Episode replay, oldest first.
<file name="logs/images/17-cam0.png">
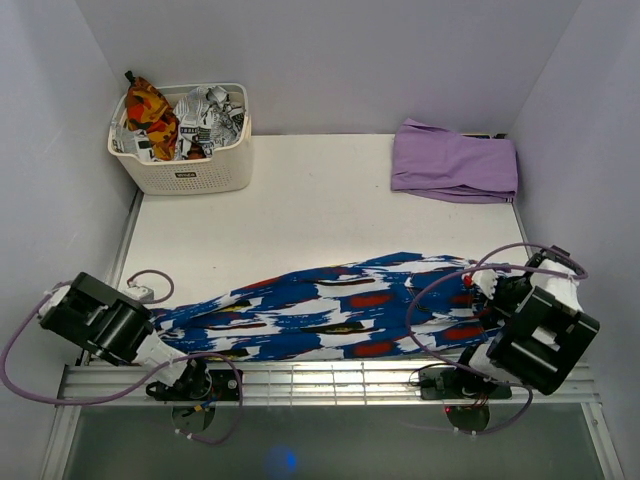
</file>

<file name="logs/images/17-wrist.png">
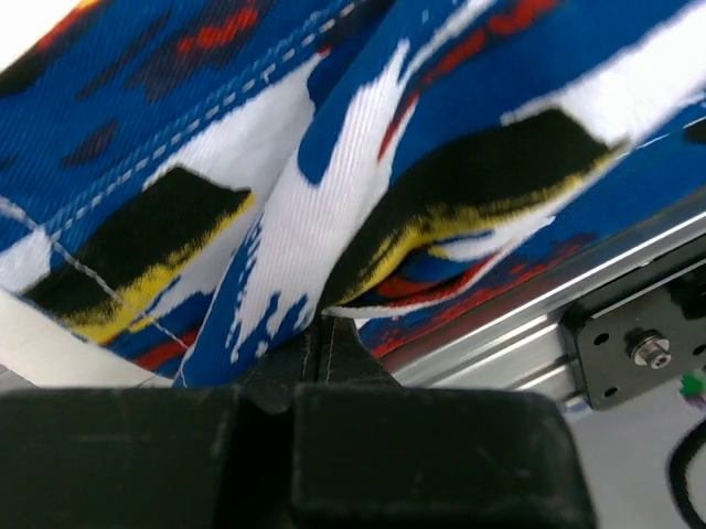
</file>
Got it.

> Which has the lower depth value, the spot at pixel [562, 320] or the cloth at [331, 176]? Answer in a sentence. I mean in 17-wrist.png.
The cloth at [331, 176] is closer.
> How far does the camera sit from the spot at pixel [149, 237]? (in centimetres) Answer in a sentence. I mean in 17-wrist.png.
It's 11cm away.
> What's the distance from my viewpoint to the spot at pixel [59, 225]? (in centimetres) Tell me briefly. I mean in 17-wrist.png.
10cm from the camera.
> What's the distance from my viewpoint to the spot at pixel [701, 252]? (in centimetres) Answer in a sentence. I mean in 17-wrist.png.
The depth is 16cm.
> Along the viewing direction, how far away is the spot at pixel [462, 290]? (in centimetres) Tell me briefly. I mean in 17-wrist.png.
Close to 13cm.
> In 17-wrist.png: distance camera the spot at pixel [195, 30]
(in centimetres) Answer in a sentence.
The camera is 9cm from the spot at pixel [195, 30].
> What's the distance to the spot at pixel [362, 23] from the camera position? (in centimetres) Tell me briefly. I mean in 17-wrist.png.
Close to 9cm.
